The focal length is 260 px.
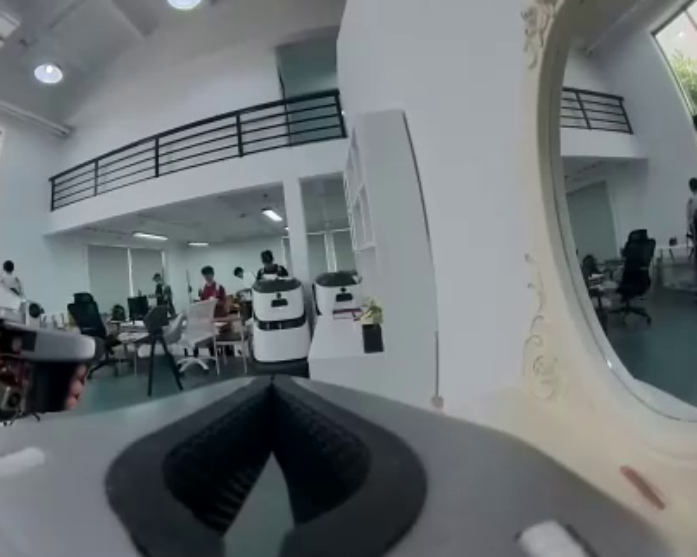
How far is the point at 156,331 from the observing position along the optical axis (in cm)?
230.2

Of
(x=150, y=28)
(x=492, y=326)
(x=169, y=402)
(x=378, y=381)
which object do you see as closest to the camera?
(x=169, y=402)

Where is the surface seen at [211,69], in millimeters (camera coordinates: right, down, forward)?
(-2095, -3493, 3099)

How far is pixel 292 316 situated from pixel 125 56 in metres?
5.961

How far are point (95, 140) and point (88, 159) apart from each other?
1.350 ft

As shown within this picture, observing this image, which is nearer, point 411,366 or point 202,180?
point 411,366

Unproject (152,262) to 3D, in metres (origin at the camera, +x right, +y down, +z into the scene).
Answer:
(-5.085, -0.306, 5.581)

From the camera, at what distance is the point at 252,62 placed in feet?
10.403

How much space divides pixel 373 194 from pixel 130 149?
4.617m

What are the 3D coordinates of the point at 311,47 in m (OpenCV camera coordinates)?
(-0.396, -3.859, 3.402)

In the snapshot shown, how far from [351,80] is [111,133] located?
4.531 meters

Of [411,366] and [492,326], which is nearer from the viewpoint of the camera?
[492,326]

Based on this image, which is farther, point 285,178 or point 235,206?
point 235,206

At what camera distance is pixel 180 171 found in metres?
3.096

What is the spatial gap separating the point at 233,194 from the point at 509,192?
363.2cm

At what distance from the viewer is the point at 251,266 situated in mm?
5853

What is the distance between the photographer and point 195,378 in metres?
2.487

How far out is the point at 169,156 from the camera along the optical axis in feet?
10.385

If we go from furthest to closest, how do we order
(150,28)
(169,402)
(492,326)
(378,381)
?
(150,28)
(378,381)
(492,326)
(169,402)

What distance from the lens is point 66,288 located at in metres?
3.493

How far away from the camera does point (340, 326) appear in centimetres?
173.3

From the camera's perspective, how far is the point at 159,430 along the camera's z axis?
0.193 feet

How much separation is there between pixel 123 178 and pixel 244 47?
122.54 inches
